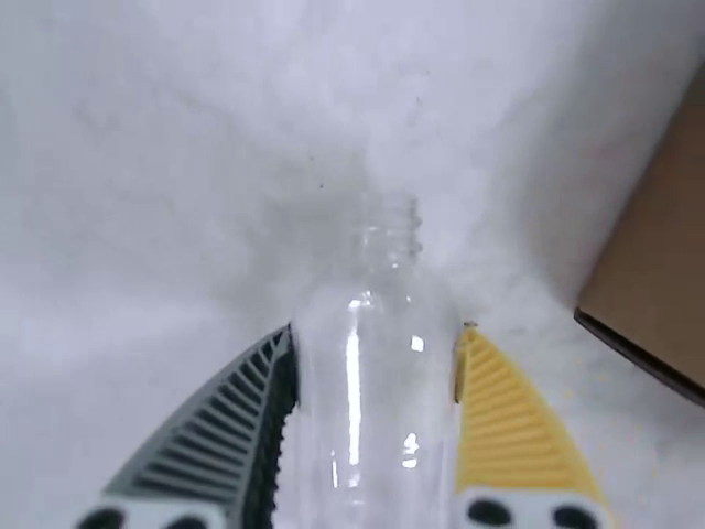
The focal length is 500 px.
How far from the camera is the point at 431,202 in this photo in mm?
135

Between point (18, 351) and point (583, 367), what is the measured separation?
15.9 cm

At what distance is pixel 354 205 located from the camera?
13.2 cm

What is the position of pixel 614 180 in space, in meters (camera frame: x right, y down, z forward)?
(0.073, -0.024, 0.140)

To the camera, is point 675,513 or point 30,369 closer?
point 30,369

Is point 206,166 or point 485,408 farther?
point 206,166

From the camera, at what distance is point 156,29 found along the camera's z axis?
118 millimetres

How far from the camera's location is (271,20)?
0.397 ft

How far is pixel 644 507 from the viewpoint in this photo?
16.5cm

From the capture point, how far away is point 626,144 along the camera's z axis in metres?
0.138

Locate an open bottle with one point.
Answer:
(364,398)

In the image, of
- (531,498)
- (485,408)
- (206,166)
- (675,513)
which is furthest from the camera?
(675,513)

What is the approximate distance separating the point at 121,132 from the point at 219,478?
0.282 feet

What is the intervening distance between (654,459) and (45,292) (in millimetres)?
188

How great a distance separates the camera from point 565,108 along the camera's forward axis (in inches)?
5.28

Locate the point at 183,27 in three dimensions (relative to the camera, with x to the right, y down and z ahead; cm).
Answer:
(-4.1, -5.7, 11.9)

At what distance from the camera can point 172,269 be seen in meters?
0.130

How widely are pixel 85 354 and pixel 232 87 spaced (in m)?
0.080
